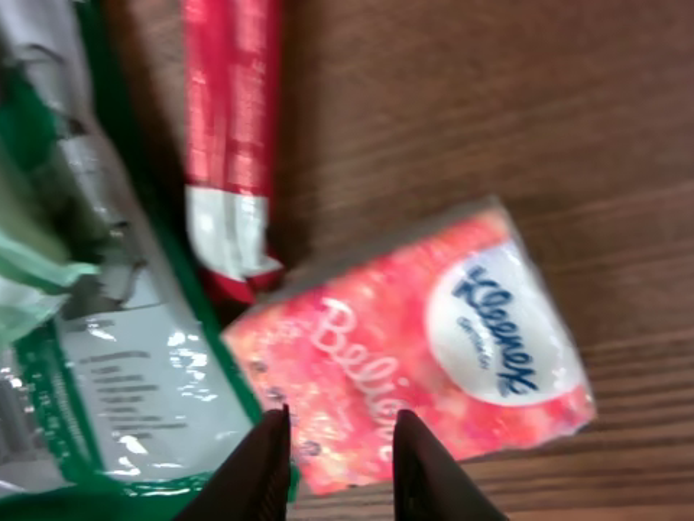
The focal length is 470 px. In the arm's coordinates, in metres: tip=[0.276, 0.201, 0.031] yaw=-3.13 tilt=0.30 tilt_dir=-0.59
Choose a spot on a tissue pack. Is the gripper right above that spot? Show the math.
Tissue pack: pixel (433, 363)
Going straight down, the gripper lands at: (357, 390)
Error right in the image ≈ 0.017 m
Error up in the image ≈ 0.010 m
Image right, in the arm's axes = (cos(yaw), sin(yaw)) = (cos(-3.13), sin(-3.13)) = (-1.000, -0.012)
Image up, in the arm's axes = (-sin(yaw), cos(yaw)) = (0.012, -1.000)
Move = error right × image right + error up × image up = 0.017 × (-1.000, -0.012) + 0.010 × (0.012, -1.000) = (-0.017, -0.010) m
New position = tip + move = (0.276, 0.201) + (-0.017, -0.010) = (0.259, 0.191) m
Distance to move = √((-0.017)² + (-0.010)²) = 0.01972 m
Lined up (within 0.02 m)? 0.01972 < 0.02, so yes
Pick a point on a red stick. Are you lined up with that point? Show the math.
Red stick: pixel (232, 132)
Going straight down, the gripper lands at: (357, 390)
Error right in the image ≈ -0.036 m
Error up in the image ≈ 0.058 m
Image right, in the arm's axes = (cos(yaw), sin(yaw)) = (cos(-3.13), sin(-3.13)) = (-1.000, -0.012)
Image up, in the arm's axes = (-sin(yaw), cos(yaw)) = (0.012, -1.000)
Move = error right × image right + error up × image up = -0.036 × (-1.000, -0.012) + 0.058 × (0.012, -1.000) = (0.037, -0.058) m
New position = tip + move = (0.276, 0.201) + (0.037, -0.058) = (0.313, 0.143) m
Distance to move = √(0.037² + (-0.058)²) = 0.069 m
Lined up (within 0.02 m)? 0.069 ≥ 0.02, so no
